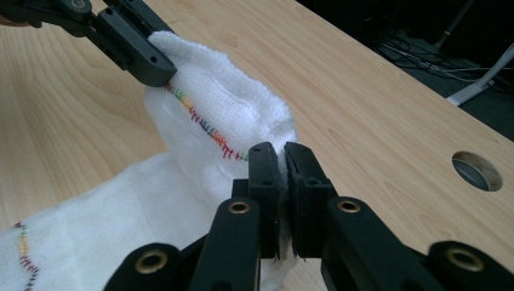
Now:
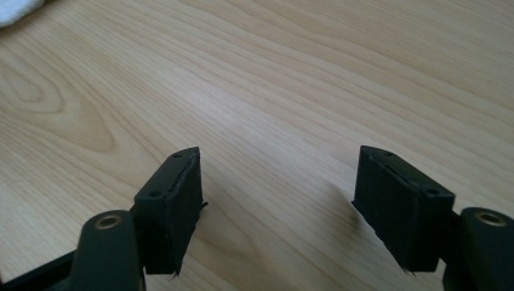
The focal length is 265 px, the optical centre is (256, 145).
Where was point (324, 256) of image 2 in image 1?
out of view
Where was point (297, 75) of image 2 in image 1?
out of view
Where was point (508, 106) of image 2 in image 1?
out of view
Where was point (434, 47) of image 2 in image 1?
out of view
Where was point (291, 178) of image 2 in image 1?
out of view
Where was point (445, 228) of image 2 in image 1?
on the gripper
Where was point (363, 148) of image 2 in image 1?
on the gripper
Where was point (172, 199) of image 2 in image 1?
on the gripper
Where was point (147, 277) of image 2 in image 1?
on the gripper
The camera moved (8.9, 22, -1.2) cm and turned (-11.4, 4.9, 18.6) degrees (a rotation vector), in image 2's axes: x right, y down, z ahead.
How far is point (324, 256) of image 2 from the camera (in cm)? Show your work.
Same point in image 1: out of view, so can't triangulate
Depth: about 10.1 cm
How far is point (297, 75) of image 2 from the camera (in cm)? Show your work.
Same point in image 1: out of view, so can't triangulate
Depth: about 14.3 cm
